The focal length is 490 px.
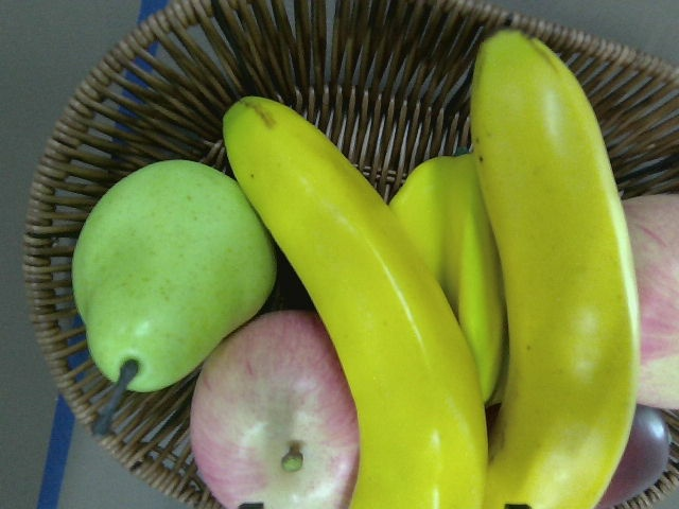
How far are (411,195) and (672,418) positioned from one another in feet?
0.590

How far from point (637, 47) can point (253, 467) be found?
0.792ft

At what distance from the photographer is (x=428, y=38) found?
0.600 ft

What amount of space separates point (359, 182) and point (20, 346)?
0.189 m

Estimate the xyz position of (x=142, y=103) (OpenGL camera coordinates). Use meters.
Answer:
(-0.075, 0.057, -0.187)

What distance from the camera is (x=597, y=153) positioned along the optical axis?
0.132 metres

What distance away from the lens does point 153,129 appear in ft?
0.642

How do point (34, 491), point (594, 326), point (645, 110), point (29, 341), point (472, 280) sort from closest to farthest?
1. point (594, 326)
2. point (472, 280)
3. point (645, 110)
4. point (29, 341)
5. point (34, 491)

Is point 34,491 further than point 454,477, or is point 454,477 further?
point 34,491

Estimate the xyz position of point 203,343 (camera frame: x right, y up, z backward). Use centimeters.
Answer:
(-4.4, -2.9, -15.7)

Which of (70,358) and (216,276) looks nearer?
(216,276)

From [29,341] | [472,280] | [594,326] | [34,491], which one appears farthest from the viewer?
[34,491]

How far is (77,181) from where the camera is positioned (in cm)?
19.2

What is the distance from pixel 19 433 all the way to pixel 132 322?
0.165 m

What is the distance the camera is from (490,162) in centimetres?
14.7

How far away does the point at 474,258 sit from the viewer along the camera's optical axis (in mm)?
159

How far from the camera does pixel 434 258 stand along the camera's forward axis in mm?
170

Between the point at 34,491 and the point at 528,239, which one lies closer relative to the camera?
the point at 528,239

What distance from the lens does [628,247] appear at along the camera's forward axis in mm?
132

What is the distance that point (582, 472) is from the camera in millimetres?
138

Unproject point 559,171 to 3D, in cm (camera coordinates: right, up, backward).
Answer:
(6.0, 2.3, -13.5)

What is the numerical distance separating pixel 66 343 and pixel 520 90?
7.55 inches

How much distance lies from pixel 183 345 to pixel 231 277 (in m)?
0.028
